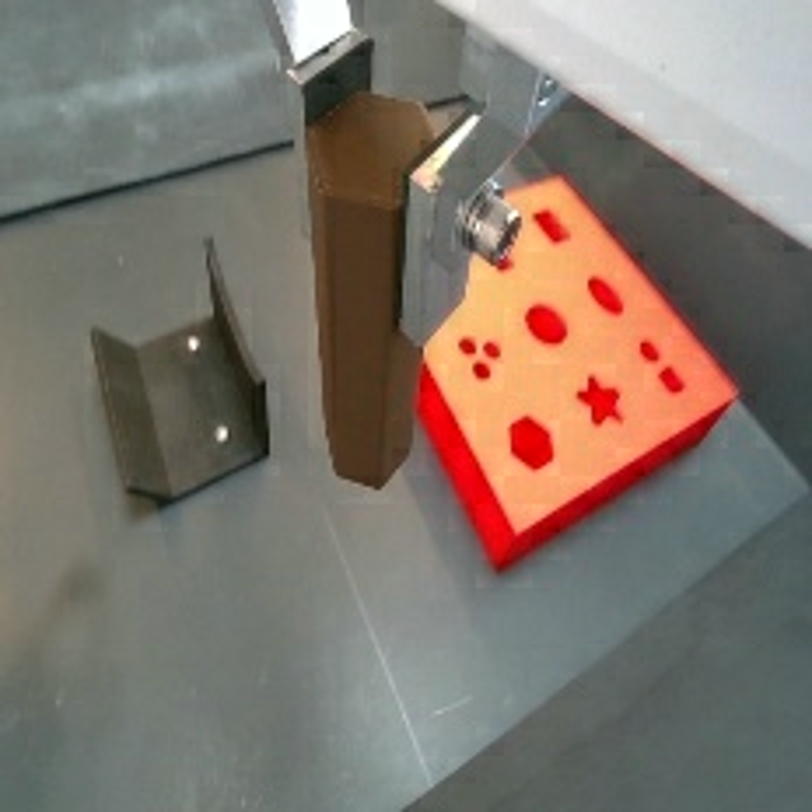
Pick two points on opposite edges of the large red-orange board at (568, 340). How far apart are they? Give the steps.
True size ≈ 23.5 cm
Edge pixels: (431, 433), (652, 285)
Apparent size = √((652 − 431)² + (433 − 285)²) = 266 px
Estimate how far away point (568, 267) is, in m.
0.495
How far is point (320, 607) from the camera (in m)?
0.379
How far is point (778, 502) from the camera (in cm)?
45.2
